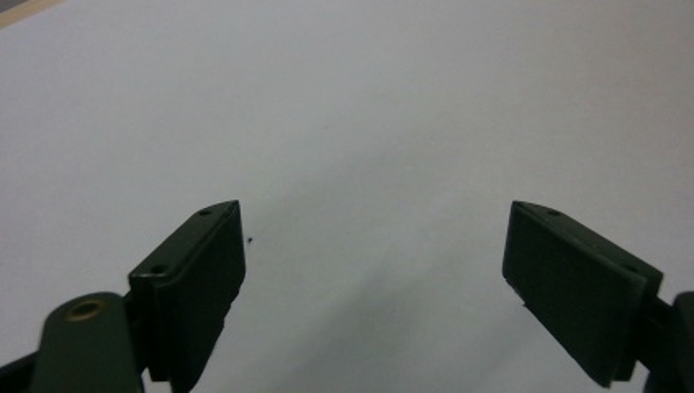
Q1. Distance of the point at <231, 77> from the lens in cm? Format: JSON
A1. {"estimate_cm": 22.2}

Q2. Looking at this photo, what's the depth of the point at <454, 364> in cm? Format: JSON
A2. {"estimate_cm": 12.5}

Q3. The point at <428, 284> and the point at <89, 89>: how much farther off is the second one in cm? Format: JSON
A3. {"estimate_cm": 9.4}

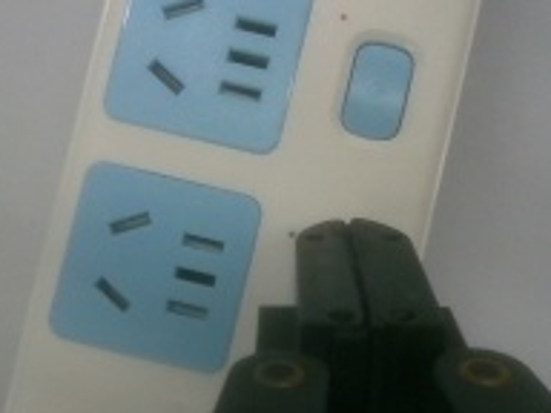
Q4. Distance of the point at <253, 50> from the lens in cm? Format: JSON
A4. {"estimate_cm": 12.0}

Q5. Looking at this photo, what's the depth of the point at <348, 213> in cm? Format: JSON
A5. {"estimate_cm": 11.8}

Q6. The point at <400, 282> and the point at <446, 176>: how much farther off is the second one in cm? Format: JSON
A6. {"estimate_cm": 6.4}

